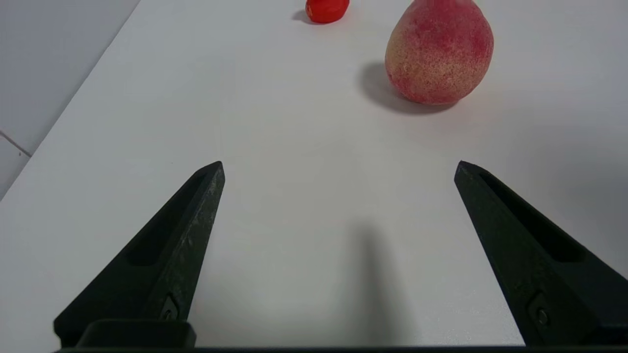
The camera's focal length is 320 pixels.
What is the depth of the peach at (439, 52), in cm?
21.8
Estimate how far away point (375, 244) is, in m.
0.189
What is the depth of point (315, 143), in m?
0.244
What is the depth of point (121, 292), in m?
0.066
